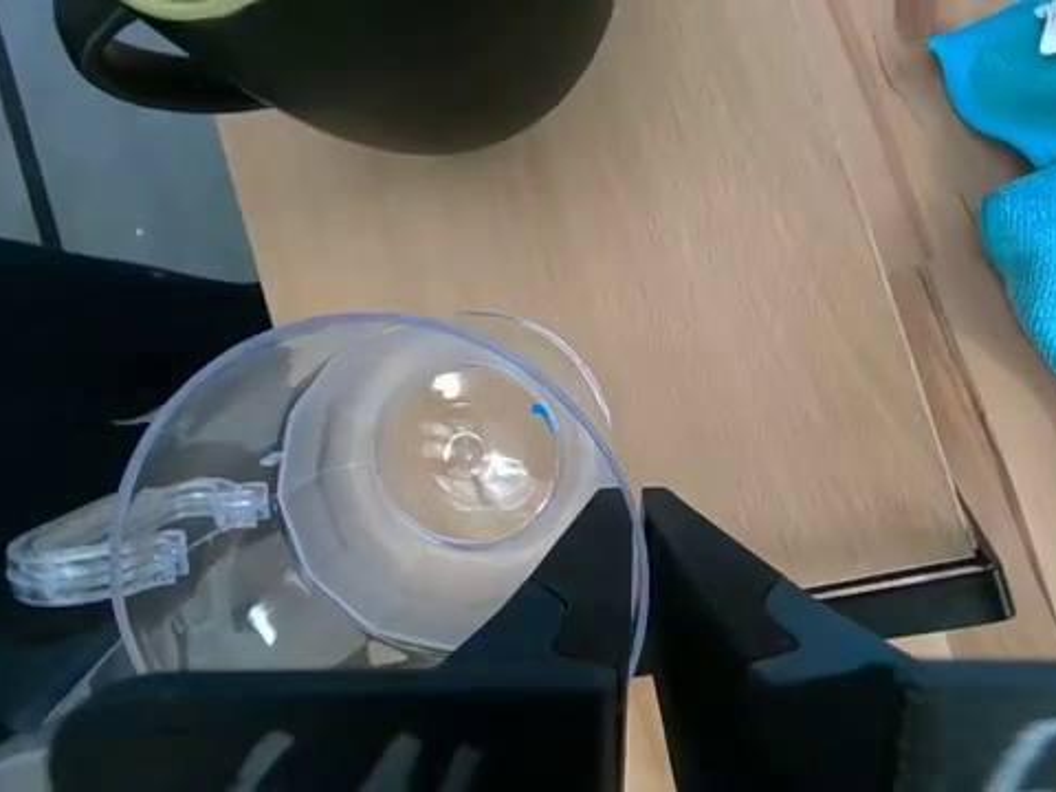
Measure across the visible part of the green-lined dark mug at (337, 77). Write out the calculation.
Actual span ≈ 12.0 cm
Opposite edges: (84, 77), (579, 77)
Span in pixels = 579 - 84 = 495 px
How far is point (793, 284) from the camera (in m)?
0.192
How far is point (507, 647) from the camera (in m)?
0.060
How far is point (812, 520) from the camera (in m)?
0.194
